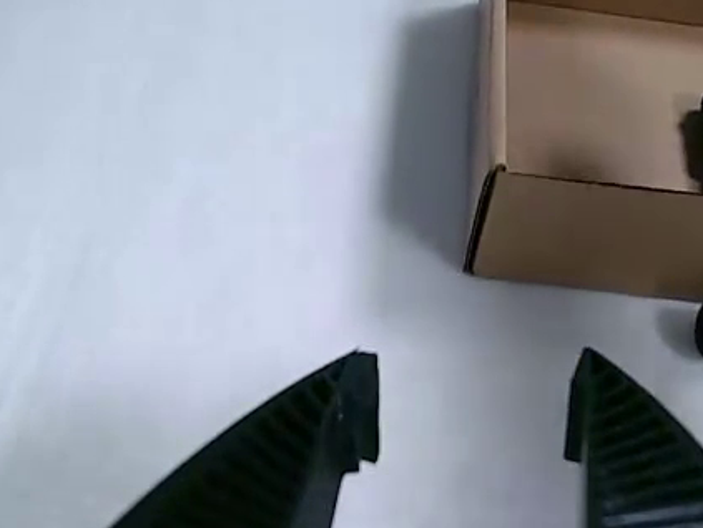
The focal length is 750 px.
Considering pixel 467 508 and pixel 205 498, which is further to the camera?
pixel 467 508

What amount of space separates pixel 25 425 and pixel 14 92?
14.3 centimetres

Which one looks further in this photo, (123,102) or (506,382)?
(123,102)

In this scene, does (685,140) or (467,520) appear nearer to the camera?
(467,520)

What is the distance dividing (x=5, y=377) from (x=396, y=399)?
0.363ft

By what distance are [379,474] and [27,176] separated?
161 mm

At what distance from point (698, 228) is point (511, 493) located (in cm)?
9.4

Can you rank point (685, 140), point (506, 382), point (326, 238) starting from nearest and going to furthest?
point (506, 382) → point (326, 238) → point (685, 140)

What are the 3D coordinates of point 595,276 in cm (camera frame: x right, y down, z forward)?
(8.0, 0.4, 23.9)

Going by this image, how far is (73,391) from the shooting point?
0.723ft

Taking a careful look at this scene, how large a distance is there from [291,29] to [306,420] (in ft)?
0.82

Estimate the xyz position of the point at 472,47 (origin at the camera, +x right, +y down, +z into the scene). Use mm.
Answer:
(53, -96, 326)

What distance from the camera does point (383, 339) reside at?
0.23 metres

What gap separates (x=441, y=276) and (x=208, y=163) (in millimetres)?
96

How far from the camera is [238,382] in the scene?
0.732 feet

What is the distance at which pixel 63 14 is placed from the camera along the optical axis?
0.33 metres

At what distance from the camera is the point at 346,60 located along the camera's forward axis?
0.32 metres

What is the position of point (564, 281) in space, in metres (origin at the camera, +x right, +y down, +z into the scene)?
(0.071, 0.006, 0.244)

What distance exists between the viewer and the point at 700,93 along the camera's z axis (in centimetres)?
30.7

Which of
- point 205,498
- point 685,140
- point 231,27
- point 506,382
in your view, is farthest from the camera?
point 231,27

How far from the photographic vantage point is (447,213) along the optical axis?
0.872ft

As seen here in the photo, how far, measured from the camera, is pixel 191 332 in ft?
0.76

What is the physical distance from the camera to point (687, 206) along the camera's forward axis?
0.21 meters
